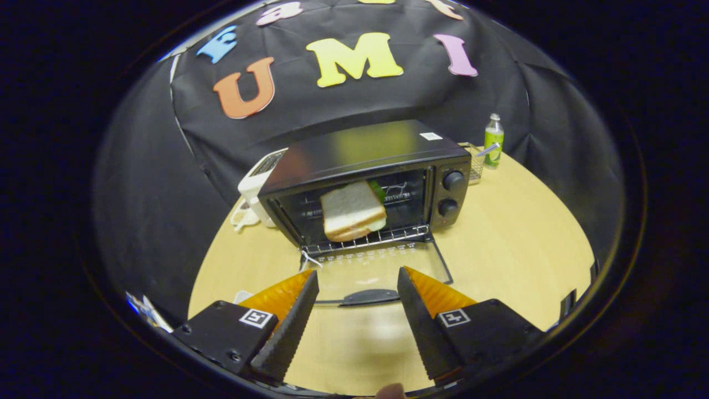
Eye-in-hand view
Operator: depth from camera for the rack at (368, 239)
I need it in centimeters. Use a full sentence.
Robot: Measured from the camera, the rack at (368, 239) is 31.3 cm away.
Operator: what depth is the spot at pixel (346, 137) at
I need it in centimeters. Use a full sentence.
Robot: From where the picture was taken, the spot at pixel (346, 137) is about 34.5 cm away.
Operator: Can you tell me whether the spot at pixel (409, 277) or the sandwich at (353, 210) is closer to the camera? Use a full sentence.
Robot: Between the spot at pixel (409, 277) and the sandwich at (353, 210), the one that comes first in depth is the spot at pixel (409, 277).
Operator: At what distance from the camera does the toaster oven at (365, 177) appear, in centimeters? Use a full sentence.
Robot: In this image, the depth of the toaster oven at (365, 177) is roughly 22.9 cm.
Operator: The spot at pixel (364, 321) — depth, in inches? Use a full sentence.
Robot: The camera is separated from the spot at pixel (364, 321) by 8.0 in.
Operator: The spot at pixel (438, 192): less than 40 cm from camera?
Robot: yep
